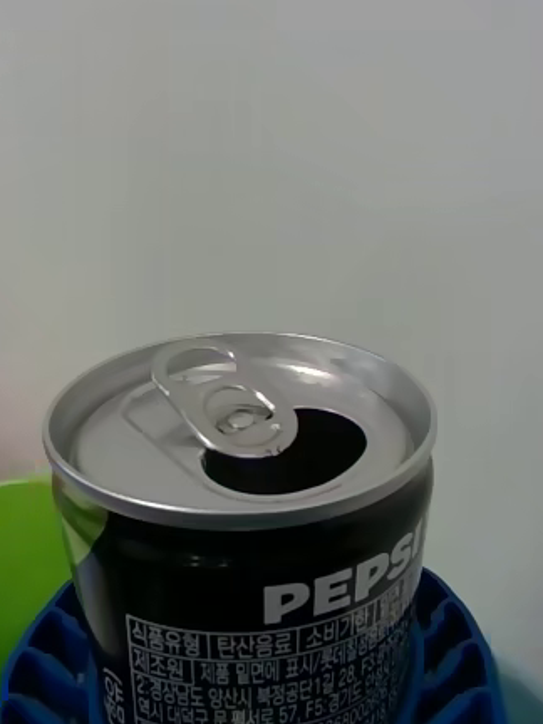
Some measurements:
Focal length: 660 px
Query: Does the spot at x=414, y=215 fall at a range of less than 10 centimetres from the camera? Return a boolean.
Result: False
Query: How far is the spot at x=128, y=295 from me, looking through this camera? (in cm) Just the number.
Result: 34.9
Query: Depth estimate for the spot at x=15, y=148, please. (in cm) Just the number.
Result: 35.2
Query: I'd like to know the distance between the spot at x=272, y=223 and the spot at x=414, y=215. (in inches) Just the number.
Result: 2.5
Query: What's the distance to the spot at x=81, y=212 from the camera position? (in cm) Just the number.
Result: 34.3
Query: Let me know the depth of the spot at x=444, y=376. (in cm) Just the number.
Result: 26.5
